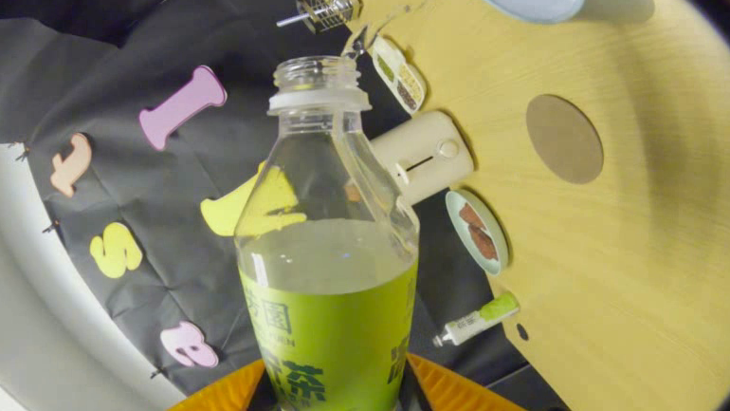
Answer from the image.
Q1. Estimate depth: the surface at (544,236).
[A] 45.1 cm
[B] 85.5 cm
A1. [A]

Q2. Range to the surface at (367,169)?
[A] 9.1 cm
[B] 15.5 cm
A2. [A]

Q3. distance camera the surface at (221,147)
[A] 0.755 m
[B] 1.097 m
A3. [A]

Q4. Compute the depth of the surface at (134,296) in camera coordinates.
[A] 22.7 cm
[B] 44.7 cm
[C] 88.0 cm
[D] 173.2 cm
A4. [C]

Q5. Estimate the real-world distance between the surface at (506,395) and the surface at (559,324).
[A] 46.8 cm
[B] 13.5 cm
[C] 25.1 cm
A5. [A]

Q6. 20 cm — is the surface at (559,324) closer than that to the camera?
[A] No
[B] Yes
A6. [A]

